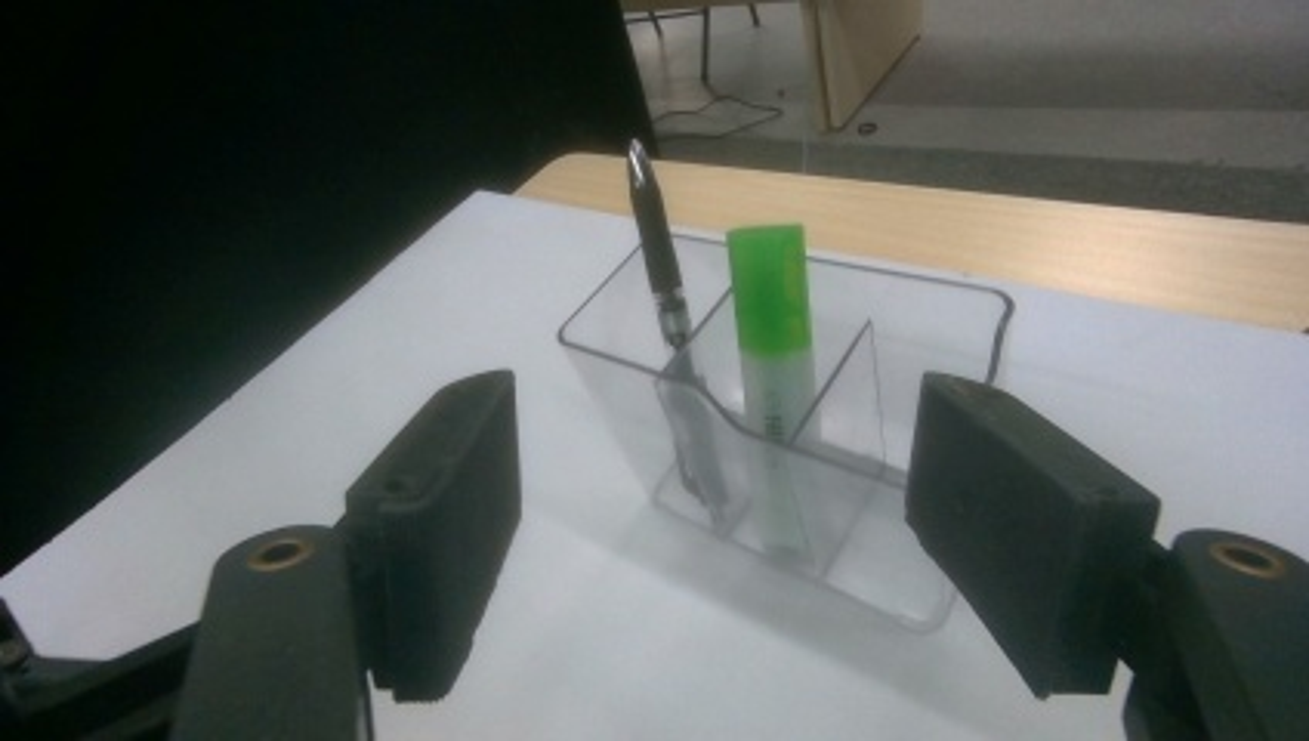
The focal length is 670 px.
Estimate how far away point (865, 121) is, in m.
1.780
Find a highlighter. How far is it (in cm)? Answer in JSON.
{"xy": [767, 248], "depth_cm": 21.1}
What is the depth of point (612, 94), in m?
1.341
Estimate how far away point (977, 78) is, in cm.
176.5
